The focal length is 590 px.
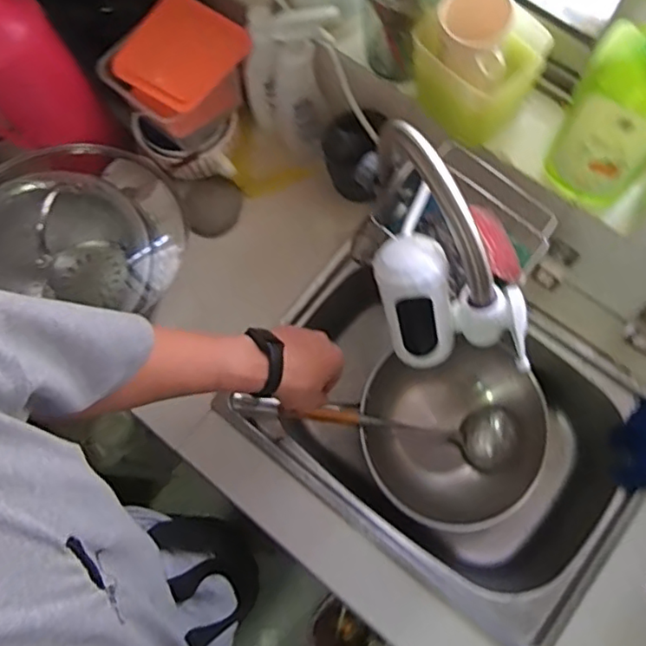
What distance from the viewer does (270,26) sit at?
2.396 feet

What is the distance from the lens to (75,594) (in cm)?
31.1

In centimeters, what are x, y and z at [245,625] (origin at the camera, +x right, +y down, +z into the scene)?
(-19.7, 77.8, 156.7)

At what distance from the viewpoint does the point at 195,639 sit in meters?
0.58

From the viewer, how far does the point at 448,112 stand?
27.10 inches

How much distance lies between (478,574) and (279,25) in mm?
840

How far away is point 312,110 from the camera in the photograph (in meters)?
0.86

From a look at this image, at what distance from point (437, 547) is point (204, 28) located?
86.7 cm

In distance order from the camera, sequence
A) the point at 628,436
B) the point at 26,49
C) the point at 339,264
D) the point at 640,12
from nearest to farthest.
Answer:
the point at 640,12 → the point at 26,49 → the point at 628,436 → the point at 339,264

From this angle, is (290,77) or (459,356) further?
(459,356)

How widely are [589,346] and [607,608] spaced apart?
0.35 m

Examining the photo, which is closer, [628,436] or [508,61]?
[508,61]

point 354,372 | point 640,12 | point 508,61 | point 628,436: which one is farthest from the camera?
point 354,372

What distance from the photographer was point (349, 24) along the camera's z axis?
788 mm

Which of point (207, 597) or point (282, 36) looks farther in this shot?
point (282, 36)

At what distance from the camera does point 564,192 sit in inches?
28.32

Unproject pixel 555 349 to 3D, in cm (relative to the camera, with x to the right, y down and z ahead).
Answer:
(34.7, 4.0, 87.1)

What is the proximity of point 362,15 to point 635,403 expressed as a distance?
2.151 feet

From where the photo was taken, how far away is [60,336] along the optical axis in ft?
1.16

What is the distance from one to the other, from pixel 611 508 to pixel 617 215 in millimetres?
394

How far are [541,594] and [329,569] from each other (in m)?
0.28

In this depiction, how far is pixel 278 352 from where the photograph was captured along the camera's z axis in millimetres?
596

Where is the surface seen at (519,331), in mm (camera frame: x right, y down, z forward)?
(190, 8, 564)
